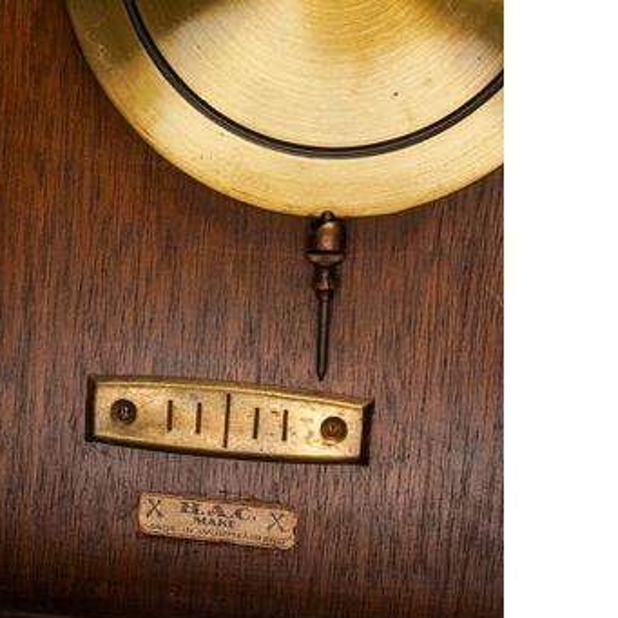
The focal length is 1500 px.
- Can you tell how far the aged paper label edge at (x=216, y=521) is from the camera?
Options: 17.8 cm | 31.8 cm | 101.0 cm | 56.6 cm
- 31.8 cm
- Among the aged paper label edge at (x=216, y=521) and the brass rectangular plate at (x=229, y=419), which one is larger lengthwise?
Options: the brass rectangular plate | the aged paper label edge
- the brass rectangular plate
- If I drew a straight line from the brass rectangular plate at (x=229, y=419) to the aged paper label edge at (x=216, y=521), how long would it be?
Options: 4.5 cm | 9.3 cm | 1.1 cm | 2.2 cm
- 2.2 cm
